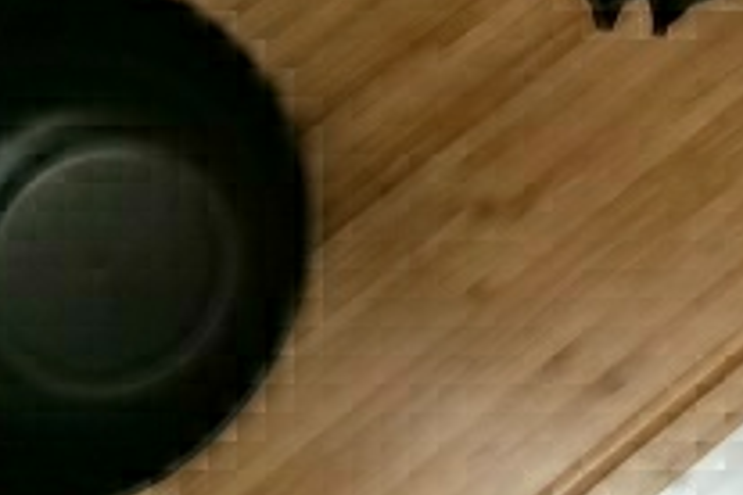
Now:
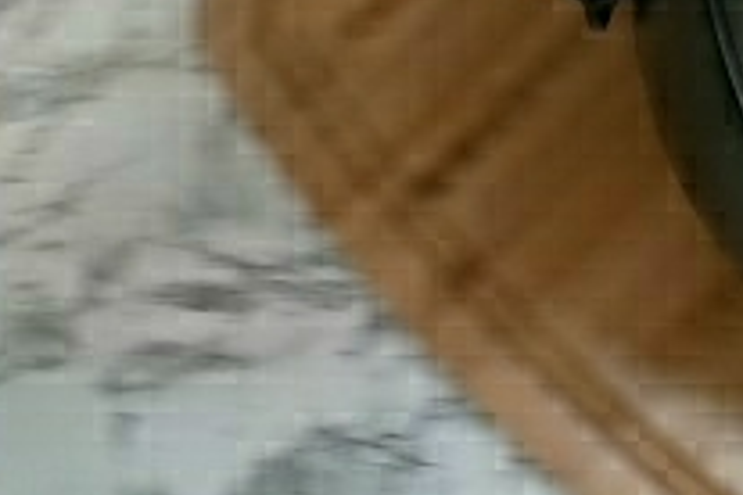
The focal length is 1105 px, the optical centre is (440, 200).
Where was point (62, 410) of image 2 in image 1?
out of view
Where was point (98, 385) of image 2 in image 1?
out of view
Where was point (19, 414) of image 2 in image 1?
out of view
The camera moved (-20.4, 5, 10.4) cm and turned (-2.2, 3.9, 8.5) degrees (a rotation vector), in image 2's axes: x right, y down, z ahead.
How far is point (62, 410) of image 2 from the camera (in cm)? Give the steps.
In image 1: out of view, so can't triangulate
Depth by eye ≈ 29.2 cm
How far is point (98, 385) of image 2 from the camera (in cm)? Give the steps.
In image 1: out of view, so can't triangulate
Depth by eye ≈ 29.2 cm
